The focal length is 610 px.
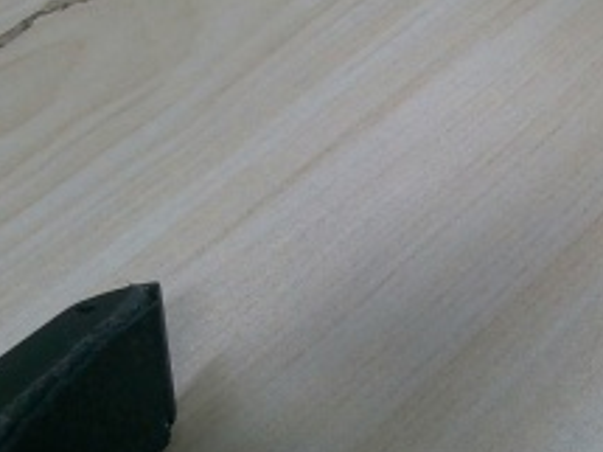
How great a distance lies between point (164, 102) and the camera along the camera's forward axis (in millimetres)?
144

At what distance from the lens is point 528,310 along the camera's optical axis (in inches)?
4.03

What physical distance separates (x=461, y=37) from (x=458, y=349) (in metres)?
0.076

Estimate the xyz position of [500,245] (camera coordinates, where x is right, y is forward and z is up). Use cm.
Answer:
(3.7, 11.0, -0.4)

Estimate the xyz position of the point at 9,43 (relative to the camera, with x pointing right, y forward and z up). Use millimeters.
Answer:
(-68, 162, 43)

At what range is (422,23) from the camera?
5.66 inches

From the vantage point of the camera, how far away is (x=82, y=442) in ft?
0.231

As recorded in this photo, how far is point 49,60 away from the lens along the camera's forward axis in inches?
6.18

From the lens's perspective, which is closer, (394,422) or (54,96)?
(394,422)

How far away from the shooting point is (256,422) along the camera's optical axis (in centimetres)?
10.2

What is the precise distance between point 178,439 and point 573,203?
8.3 cm

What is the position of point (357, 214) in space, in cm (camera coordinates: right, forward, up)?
(1.1, 12.0, 0.2)

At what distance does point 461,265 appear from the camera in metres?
0.110

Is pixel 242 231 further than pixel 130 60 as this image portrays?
No

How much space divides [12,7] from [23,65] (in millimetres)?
22

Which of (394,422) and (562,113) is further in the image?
(562,113)

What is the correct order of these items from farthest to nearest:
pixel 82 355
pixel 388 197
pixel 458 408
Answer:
pixel 388 197, pixel 458 408, pixel 82 355

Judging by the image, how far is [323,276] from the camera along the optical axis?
0.375 feet

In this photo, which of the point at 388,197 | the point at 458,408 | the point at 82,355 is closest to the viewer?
the point at 82,355

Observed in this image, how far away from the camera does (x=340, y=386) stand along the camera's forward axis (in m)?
0.103

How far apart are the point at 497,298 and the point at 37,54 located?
122 millimetres

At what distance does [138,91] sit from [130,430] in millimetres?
88
